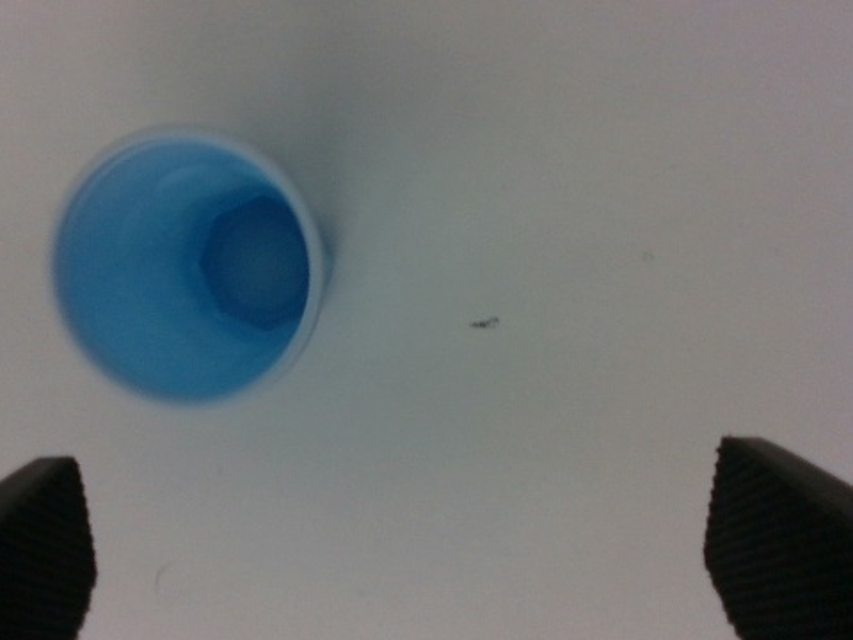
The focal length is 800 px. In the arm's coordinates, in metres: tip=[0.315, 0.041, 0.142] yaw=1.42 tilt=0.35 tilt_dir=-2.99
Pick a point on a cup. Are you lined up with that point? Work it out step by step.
Cup: at (189, 264)
Spot straight below the gripper: (438, 413)
Error right in the image ≈ -0.080 m
Error up in the image ≈ 0.049 m
Image right, in the arm's axes = (cos(yaw), sin(yaw)) = (cos(1.42), sin(1.42)) = (0.150, 0.989)
Image up, in the arm's axes = (-sin(yaw), cos(yaw)) = (-0.989, 0.150)
Move = error right × image right + error up × image up = -0.080 × (0.150, 0.989) + 0.049 × (-0.989, 0.150) = (-0.060, -0.072) m
Goal = tip + move = (0.315, 0.041) + (-0.060, -0.072) = (0.255, -0.031) m
Length of the move = √((-0.060)² + (-0.072)²) = 0.094 m
Lined up (within 0.02 m)? 0.094 ≥ 0.02, so no
